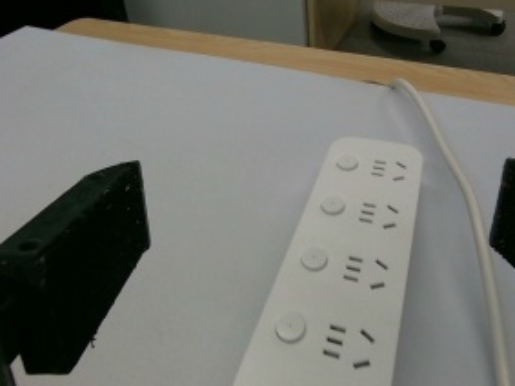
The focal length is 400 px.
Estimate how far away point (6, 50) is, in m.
0.565
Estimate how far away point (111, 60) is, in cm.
51.1
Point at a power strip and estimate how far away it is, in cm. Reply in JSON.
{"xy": [324, 341], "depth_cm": 18.8}
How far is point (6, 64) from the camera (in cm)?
52.6
